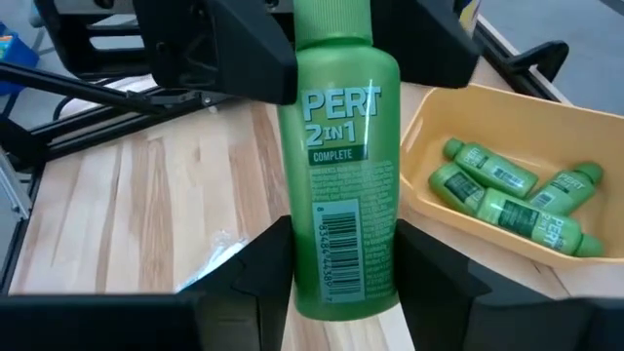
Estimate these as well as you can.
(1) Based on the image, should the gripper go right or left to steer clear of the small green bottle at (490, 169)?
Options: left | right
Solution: left
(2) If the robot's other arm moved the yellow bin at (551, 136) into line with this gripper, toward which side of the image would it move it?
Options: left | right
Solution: left
